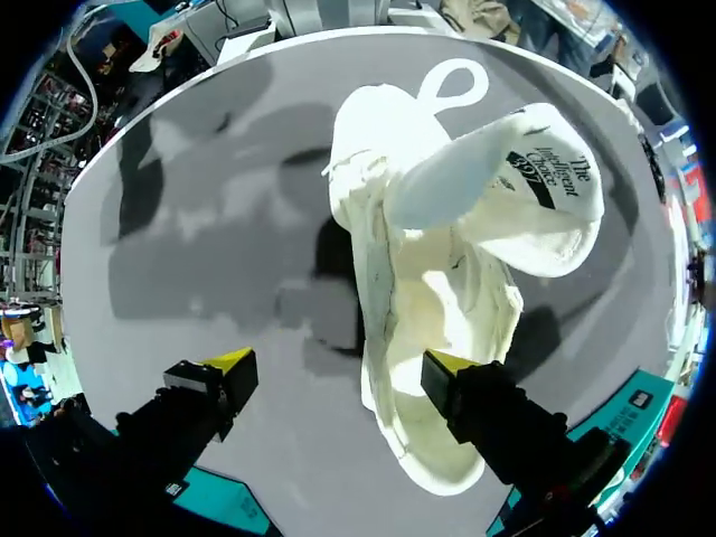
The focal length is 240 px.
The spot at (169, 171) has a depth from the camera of 223 millimeters.
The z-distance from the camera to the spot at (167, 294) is 218 millimeters.
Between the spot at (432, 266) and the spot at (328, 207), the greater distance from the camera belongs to the spot at (328, 207).
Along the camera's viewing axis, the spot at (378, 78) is 207 millimeters out.
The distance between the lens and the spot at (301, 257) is 206 millimeters.
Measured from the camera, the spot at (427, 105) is 202 millimeters away.
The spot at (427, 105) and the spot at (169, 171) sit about 324 millimeters from each other.
